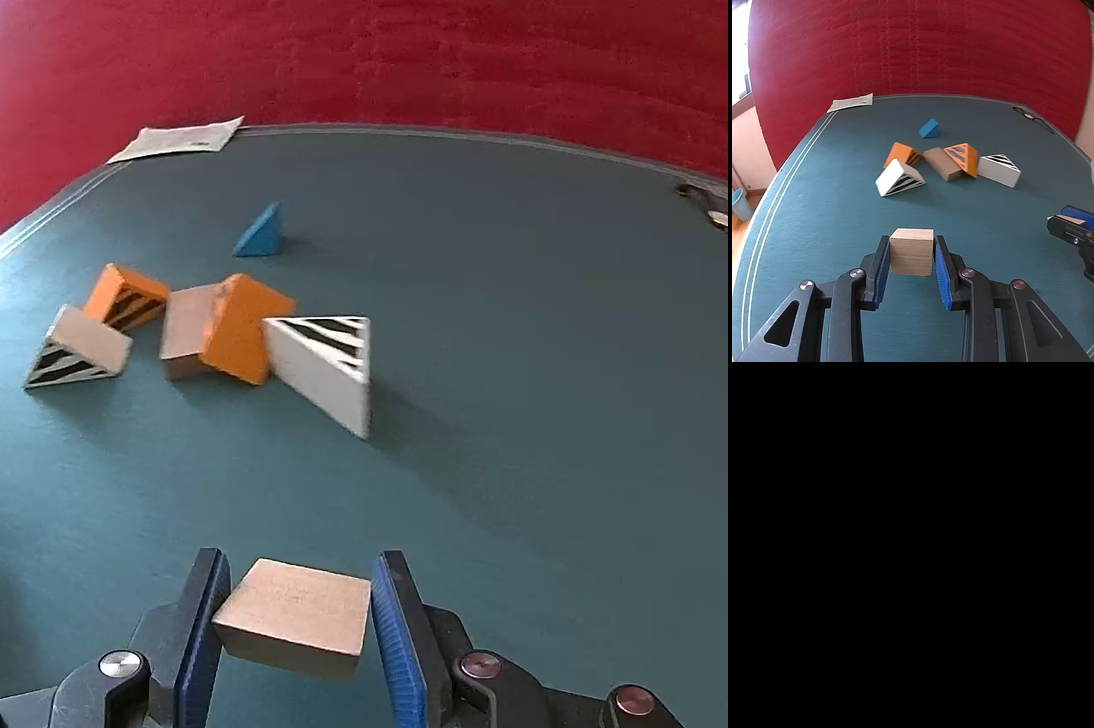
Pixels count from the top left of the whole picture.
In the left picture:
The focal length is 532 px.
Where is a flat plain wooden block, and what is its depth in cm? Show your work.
Pixel: (296, 617)
Endpoints: (224, 602), (365, 634)
Span in pixels = √((365 − 224)² + (634 − 602)²) = 145 px
True span ≈ 3.0 cm
Depth = focal length × true span ÷ span in pixels = 532 × 3.0 ÷ 145 = 11.0 cm
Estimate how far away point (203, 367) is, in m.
0.236
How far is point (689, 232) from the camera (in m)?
0.314
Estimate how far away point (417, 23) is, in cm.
45.2
